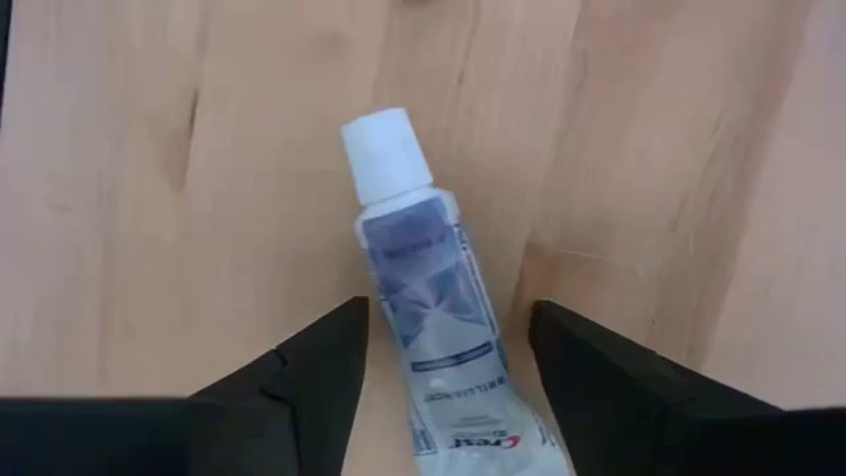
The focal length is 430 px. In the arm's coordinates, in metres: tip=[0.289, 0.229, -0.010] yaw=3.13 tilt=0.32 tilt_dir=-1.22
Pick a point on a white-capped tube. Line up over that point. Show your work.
White-capped tube: at (422, 298)
Going straight down, the gripper lands at: (461, 313)
Offset right in the picture ≈ -0.007 m
Offset up in the picture ≈ 0.008 m
Picture right, in the arm's axes = (cos(yaw), sin(yaw)) = (cos(3.13), sin(3.13)) = (-1.000, 0.012)
Picture up, in the arm's axes = (-sin(yaw), cos(yaw)) = (-0.012, -1.000)
Move = offset right * picture right + offset up * picture up = -0.007 * (-1.000, 0.012) + 0.008 * (-0.012, -1.000) = (0.007, -0.008) m
Goal = tip + move = (0.289, 0.229) + (0.007, -0.008) = (0.296, 0.221) m
Length of the move = sqrt(0.007^2 + (-0.008)^2) = 0.011 m
Lined up before moving (within 0.02 m)? 0.011 < 0.02, so yes
